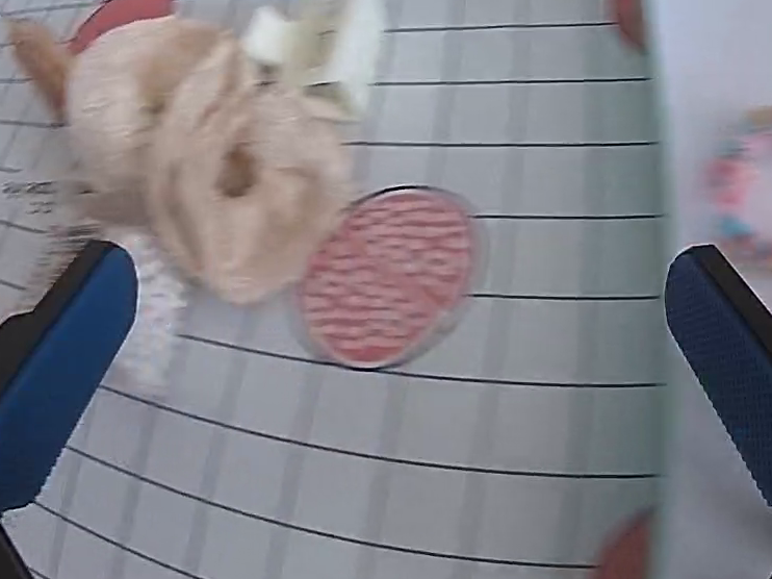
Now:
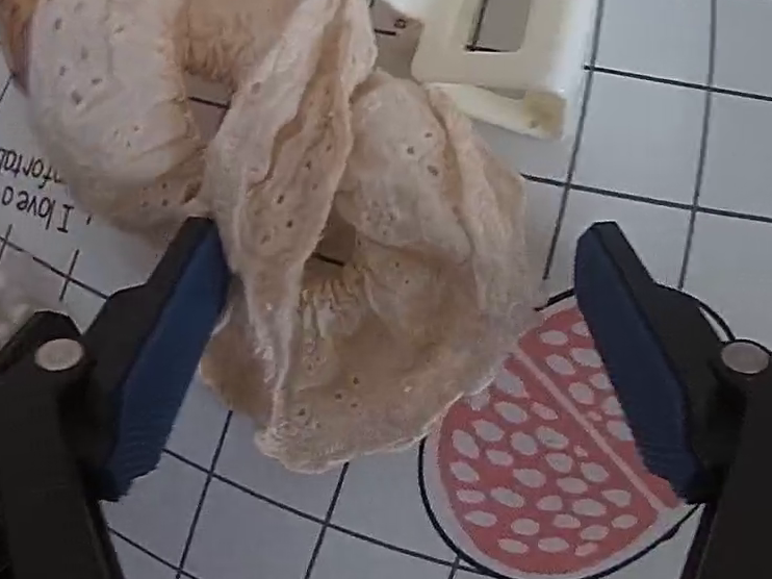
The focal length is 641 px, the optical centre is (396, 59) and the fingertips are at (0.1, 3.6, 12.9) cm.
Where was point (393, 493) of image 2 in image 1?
[278, 323]
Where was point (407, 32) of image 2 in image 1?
[274, 74]
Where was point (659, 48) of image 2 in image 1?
[421, 67]
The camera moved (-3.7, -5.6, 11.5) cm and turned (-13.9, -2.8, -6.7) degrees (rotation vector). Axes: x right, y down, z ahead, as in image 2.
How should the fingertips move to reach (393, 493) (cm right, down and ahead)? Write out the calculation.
In image 1: (278, 323)
Lens distortion: too large to triangulate
Depth ~ 11.2 cm
Right of the camera ~ -0.1 cm
Down from the camera ~ 9.1 cm
Offset = (right, down, depth) - fingertips = (-0.1, 9.1, 11.2) - (0.1, 3.6, 12.9) = (-0.2, 5.5, -1.7) cm
Between the fingers? no
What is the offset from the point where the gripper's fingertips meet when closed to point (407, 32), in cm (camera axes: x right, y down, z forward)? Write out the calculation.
In image 1: (274, 74)
Lens distortion: small
Without the rotation = (274, 74) rotated by (13.9, 2.8, 6.7) degrees = (312, -96)
Shift in y = -96 - 32 = -128 px
Pixels from centre = -96 - 59 = -155 px
Depth = (focal length * move down - pixels from centre * move ahead) / shift = (641 * (-5.6) - (-155) * 11.5) / (-128) = (-3589.6 - (-1782.5)) / (-128) = -1807.1 / (-128) = 14.1 cm
Right of the camera = (x - centre x) * depth / focal length = (407 - 396) * 14.1 / 641 = 0.2 cm
Down from the camera = (y - centre y) * depth / focal length = (32 - 59) * 14.1 / 641 = -0.6 cm
Offset = (right, down, depth) - fingertips = (0.2, -0.6, 14.1) - (0.1, 3.6, 12.9) = (0.1, -4.2, 1.2) cm
Between the fingers? no
